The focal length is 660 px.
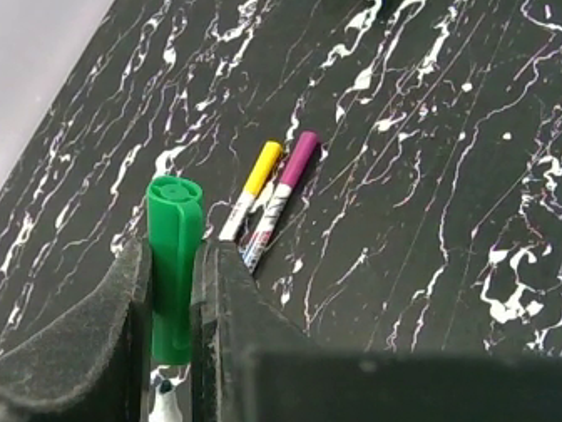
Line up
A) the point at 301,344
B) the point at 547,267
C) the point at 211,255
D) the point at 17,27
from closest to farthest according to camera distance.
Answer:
the point at 301,344
the point at 211,255
the point at 547,267
the point at 17,27

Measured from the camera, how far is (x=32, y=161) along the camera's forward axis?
0.699 meters

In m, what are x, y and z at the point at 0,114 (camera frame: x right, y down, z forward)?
(-0.322, -0.110, 0.725)

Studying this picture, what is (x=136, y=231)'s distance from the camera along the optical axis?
0.534m

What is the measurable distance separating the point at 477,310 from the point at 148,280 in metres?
0.264

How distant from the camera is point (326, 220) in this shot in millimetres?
428

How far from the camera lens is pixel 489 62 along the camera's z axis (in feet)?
1.360

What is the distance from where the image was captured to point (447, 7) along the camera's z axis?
1.496 feet

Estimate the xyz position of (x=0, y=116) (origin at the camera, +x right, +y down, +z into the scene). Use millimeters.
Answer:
(-322, -108, 725)

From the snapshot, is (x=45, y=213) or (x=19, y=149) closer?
(x=45, y=213)

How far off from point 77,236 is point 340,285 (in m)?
0.283

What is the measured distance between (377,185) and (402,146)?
1.16 inches

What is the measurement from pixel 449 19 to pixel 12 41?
1.651 ft

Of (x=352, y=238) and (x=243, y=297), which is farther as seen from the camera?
(x=352, y=238)

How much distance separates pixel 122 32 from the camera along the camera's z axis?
720mm

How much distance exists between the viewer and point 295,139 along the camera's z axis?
48.0cm

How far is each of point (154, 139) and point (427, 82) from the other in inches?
10.12

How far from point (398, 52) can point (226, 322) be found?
39.9 cm

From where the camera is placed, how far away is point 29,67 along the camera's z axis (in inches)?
29.04

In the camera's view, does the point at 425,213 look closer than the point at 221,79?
Yes

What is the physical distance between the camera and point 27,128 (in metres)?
0.736

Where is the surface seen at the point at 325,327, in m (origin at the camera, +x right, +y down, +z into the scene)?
(0.025, 0.067, 0.392)

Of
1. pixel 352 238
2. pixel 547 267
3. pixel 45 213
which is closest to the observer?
pixel 547 267
